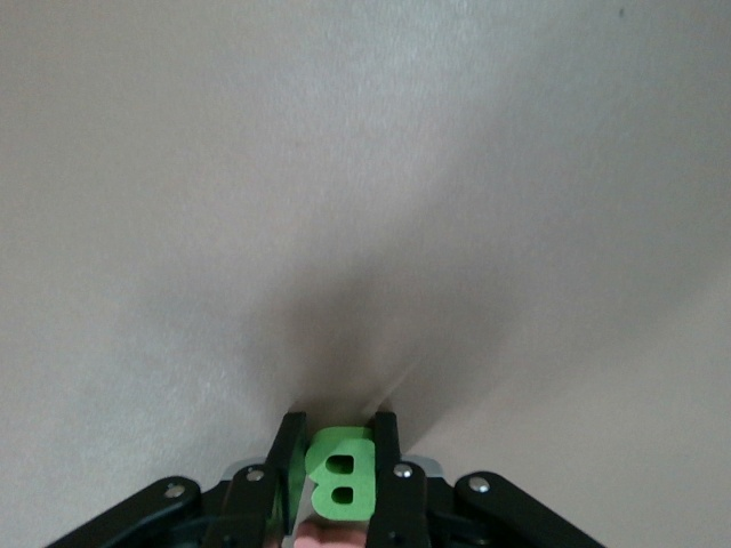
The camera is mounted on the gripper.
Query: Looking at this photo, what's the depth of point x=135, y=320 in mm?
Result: It's 151 millimetres away.
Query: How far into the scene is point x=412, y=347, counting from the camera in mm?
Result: Its depth is about 153 millimetres.
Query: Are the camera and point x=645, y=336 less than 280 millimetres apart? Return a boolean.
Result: True
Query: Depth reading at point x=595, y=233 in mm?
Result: Roughly 147 millimetres from the viewpoint.
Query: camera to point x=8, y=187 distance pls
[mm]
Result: The depth is 144 millimetres.
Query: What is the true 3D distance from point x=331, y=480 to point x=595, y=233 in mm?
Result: I get 123 millimetres.
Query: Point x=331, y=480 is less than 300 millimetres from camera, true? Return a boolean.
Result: True
